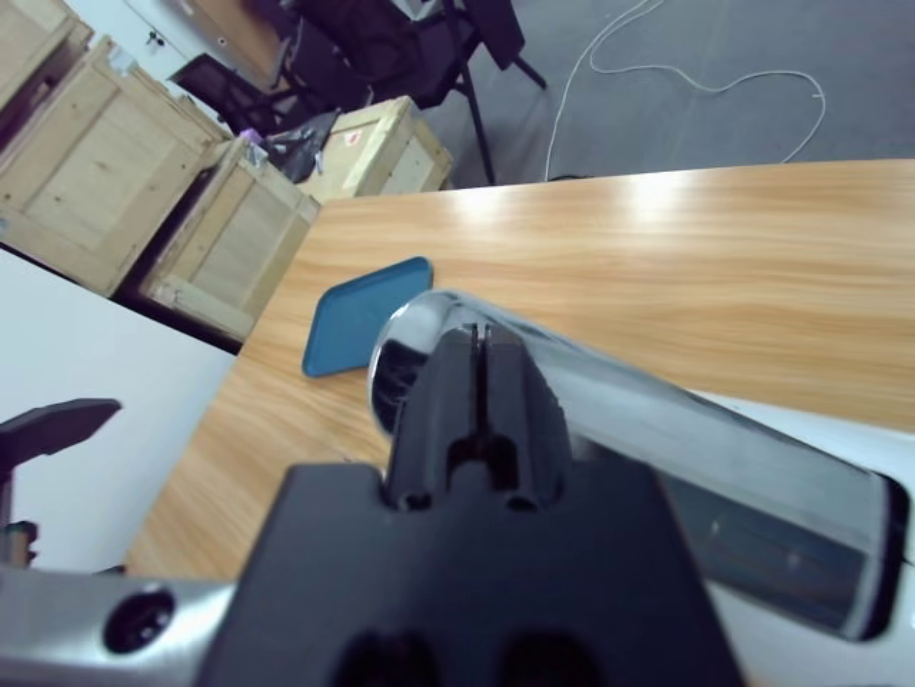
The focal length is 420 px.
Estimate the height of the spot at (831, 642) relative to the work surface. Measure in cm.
22.0 centimeters
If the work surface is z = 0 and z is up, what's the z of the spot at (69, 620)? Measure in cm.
36.8 centimeters
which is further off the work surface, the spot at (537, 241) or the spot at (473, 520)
the spot at (473, 520)
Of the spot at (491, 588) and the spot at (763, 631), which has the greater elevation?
the spot at (491, 588)
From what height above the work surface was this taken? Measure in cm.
39.5 centimeters
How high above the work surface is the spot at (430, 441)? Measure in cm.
33.2 centimeters
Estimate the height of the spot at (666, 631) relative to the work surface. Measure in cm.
33.6 centimeters
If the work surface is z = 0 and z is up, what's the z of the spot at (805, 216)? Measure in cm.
0.0 centimeters
